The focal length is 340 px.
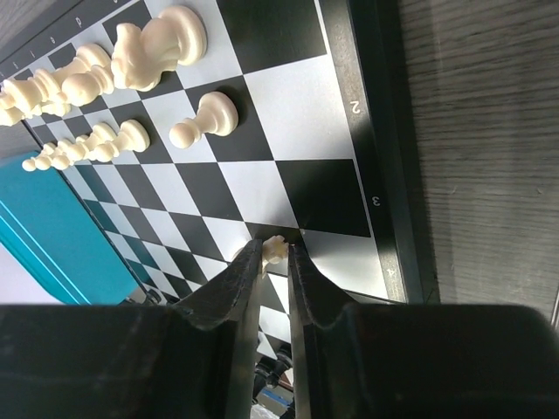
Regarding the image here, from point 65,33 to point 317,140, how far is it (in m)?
0.131

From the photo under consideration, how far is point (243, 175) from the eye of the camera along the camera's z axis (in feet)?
0.460

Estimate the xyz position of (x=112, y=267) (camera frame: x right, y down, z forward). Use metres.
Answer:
(-0.183, 0.063, 0.369)

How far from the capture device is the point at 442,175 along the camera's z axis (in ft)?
0.359

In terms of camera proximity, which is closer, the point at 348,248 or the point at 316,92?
the point at 316,92

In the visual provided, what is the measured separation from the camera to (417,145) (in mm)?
108

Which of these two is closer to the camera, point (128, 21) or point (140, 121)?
point (128, 21)

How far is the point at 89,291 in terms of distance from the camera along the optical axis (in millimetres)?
354

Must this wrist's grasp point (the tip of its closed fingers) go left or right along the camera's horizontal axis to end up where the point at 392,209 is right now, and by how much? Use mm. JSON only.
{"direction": "right", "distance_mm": 38}

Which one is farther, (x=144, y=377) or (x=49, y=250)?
(x=49, y=250)

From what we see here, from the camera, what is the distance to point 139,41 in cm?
9.6

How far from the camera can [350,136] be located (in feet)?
0.333

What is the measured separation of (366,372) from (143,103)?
0.149 meters

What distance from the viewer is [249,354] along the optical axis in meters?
0.093

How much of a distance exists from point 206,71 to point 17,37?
141 millimetres

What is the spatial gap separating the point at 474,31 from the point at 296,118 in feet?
0.170

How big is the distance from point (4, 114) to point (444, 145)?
0.176 m

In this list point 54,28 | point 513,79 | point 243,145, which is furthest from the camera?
point 54,28

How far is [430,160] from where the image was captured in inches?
4.28

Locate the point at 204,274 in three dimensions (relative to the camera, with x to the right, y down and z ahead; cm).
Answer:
(-5.0, 4.3, 22.4)

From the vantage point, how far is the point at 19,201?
0.306 meters

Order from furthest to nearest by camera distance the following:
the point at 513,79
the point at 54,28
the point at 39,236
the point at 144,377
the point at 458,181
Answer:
the point at 39,236 > the point at 54,28 > the point at 458,181 > the point at 513,79 > the point at 144,377

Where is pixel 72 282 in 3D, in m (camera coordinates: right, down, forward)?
(-0.209, 0.074, 0.340)

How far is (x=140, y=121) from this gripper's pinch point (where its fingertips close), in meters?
0.087

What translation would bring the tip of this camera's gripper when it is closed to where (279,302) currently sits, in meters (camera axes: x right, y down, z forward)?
(0.002, 0.033, 0.038)

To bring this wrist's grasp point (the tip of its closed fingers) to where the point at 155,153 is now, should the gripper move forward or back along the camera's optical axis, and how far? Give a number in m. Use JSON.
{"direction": "forward", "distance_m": 0.019}

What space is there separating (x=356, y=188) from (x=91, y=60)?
120mm
